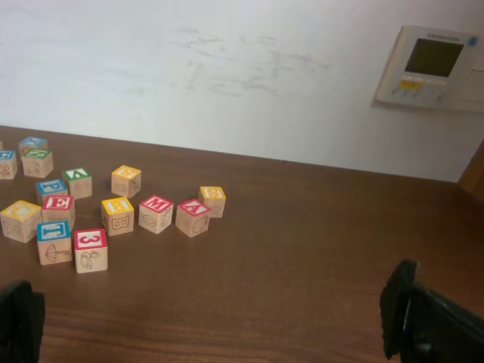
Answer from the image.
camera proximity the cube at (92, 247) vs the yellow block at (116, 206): cube
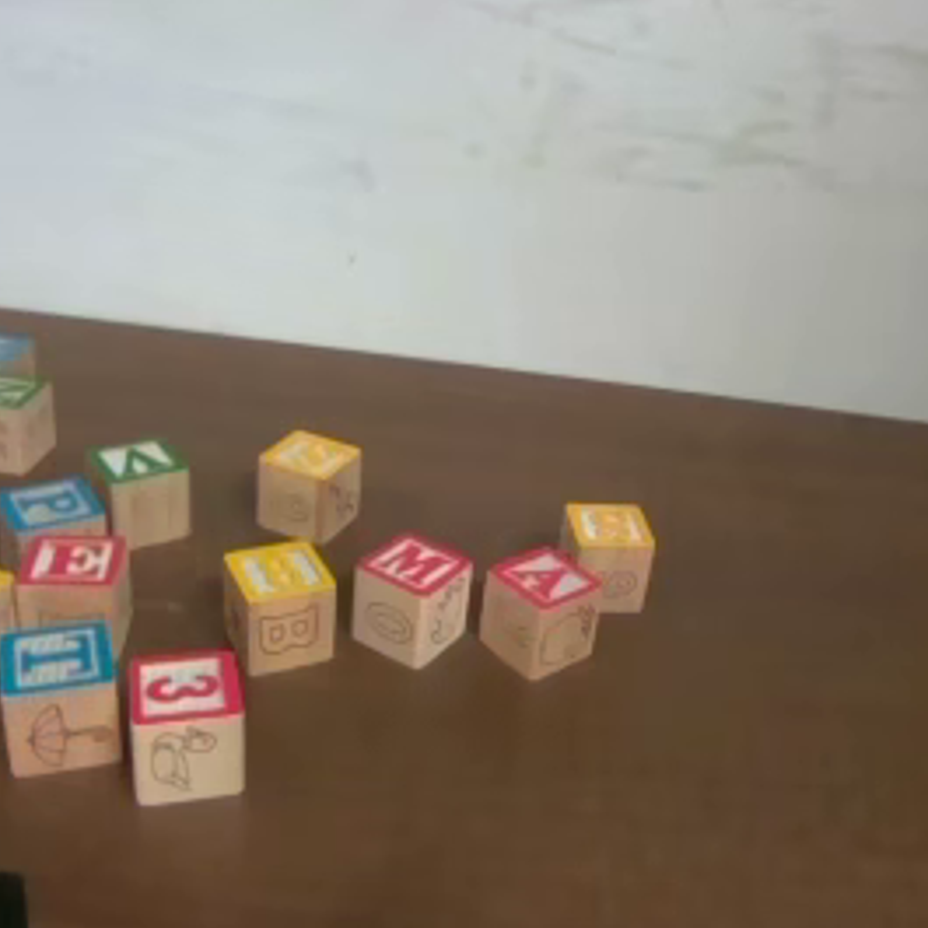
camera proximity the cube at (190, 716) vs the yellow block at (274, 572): cube
